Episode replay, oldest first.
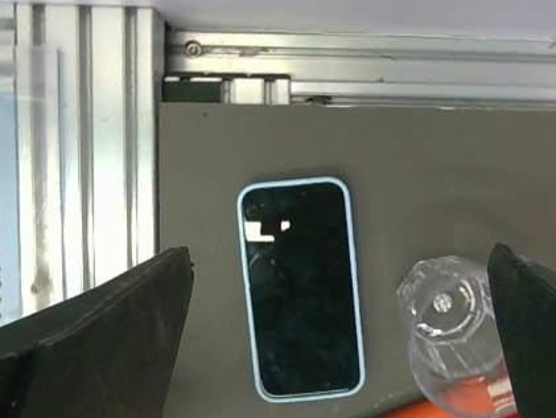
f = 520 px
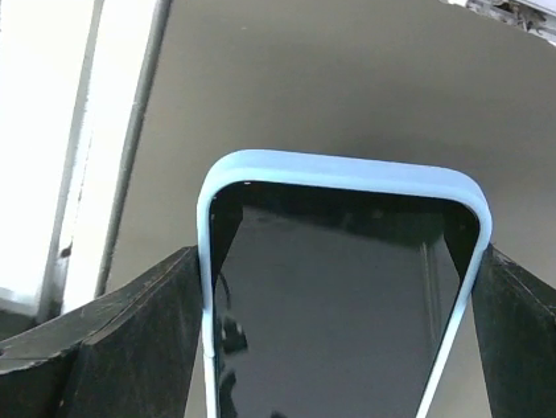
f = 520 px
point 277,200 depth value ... 13 centimetres
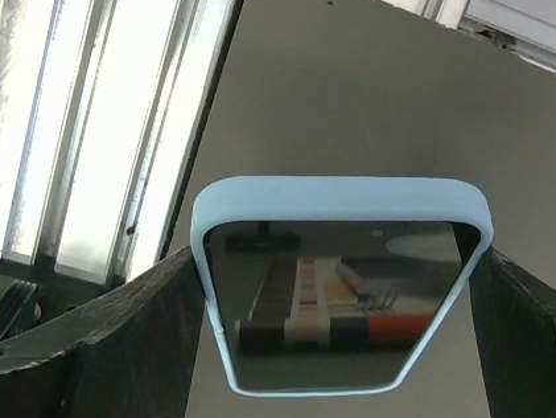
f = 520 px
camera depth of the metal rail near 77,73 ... 21 centimetres
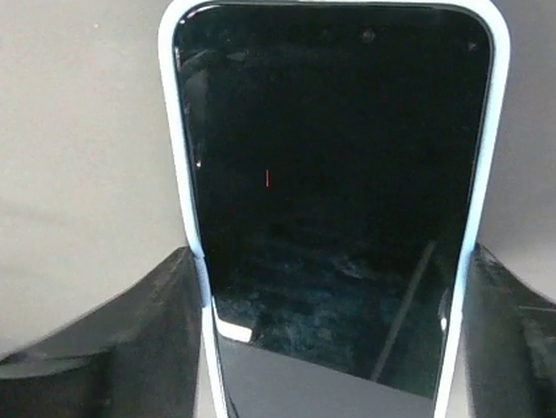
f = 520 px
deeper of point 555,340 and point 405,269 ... Point 405,269
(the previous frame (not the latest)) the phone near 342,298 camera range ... 14 centimetres
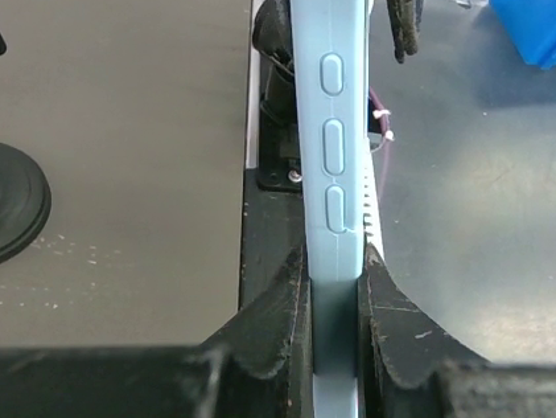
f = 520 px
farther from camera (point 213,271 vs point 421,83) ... Point 421,83
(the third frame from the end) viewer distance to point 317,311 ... 15 centimetres
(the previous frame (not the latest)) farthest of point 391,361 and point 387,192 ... Point 391,361
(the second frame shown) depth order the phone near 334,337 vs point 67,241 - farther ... Point 67,241
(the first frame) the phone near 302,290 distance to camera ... 35 centimetres
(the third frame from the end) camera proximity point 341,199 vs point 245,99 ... Point 341,199
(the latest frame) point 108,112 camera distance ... 50 centimetres
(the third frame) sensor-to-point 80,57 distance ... 20 centimetres
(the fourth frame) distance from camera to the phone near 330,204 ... 13 centimetres
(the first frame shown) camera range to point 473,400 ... 35 centimetres
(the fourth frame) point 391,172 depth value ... 12 centimetres
